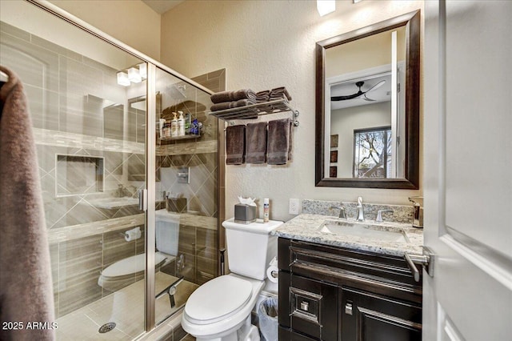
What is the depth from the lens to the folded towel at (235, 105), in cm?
150.4
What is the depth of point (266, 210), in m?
1.549
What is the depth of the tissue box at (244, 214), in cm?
152.7
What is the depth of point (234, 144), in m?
1.714
